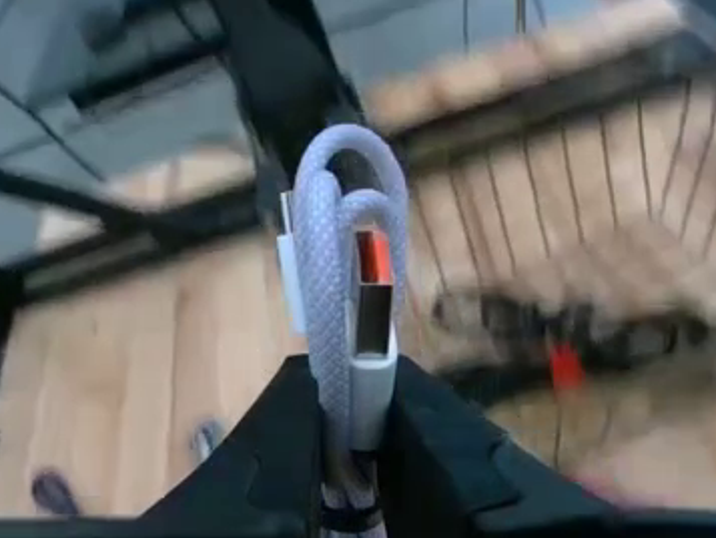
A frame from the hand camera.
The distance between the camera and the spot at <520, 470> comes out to 7.0 cm.
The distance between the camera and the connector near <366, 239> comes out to 9.3 cm.
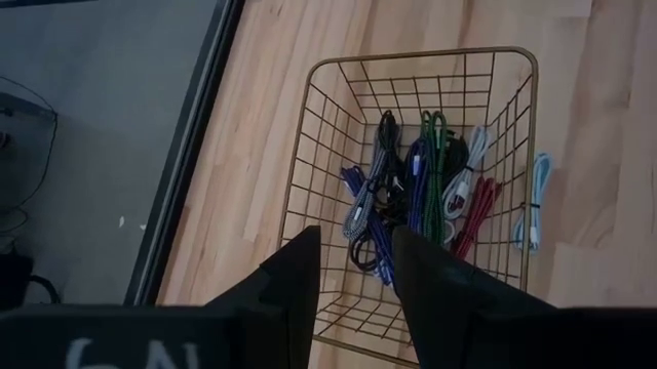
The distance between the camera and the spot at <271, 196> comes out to 49.6 cm.
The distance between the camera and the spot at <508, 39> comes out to 41.6 cm.
